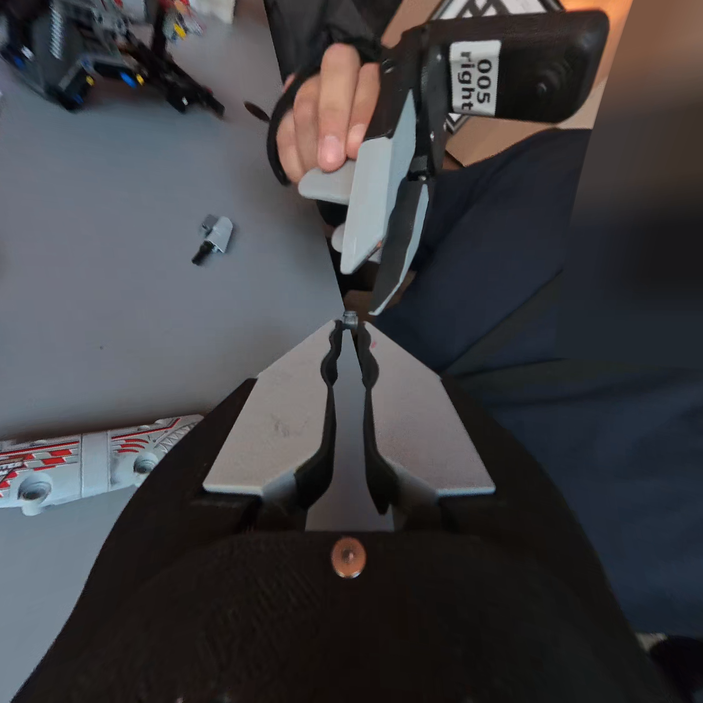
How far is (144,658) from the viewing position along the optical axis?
0.040 meters

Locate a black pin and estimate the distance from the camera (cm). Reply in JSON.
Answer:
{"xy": [214, 236], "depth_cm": 22.7}

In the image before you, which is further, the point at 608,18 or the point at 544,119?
the point at 544,119

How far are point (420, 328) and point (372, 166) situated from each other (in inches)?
6.75

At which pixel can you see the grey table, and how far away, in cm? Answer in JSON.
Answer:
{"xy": [114, 323], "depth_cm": 16.2}

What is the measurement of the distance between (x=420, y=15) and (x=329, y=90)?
1477mm

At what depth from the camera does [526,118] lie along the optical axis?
0.183m

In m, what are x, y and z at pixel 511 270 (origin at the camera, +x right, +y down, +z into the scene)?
(0.136, -0.069, 0.250)

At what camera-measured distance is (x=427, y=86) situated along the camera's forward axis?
15.9 cm

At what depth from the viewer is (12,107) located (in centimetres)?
19.4

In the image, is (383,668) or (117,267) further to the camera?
(117,267)

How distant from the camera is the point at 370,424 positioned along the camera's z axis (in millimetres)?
80

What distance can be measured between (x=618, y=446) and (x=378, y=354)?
0.620 feet

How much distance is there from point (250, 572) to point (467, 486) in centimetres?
4.5

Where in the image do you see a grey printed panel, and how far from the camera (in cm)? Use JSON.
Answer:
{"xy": [87, 464], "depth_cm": 11.5}

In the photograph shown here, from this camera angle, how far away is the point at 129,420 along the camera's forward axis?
0.471ft

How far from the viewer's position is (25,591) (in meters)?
0.101

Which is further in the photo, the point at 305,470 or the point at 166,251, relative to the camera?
the point at 166,251

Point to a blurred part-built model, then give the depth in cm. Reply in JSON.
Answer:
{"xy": [95, 53], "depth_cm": 22.1}

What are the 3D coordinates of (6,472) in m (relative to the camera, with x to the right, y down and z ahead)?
(-0.119, 0.042, 0.102)

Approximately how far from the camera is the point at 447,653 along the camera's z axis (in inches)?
1.58
